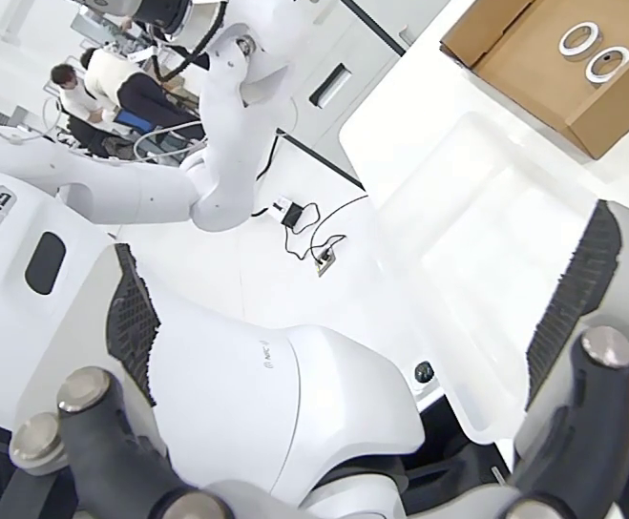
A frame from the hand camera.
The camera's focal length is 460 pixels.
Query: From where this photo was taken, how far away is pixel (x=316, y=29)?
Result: About 96.2 cm from the camera.
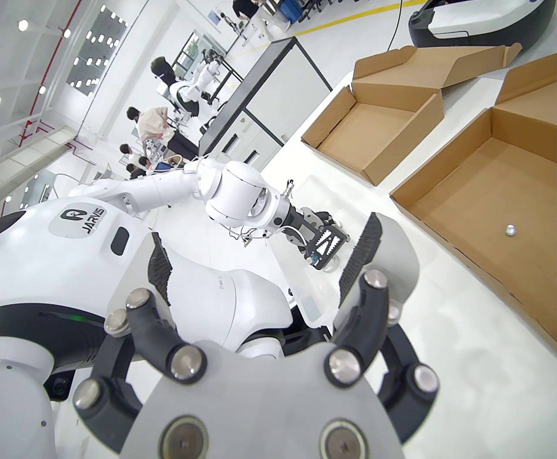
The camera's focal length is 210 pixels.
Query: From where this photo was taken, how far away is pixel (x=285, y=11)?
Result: About 353.7 cm from the camera.
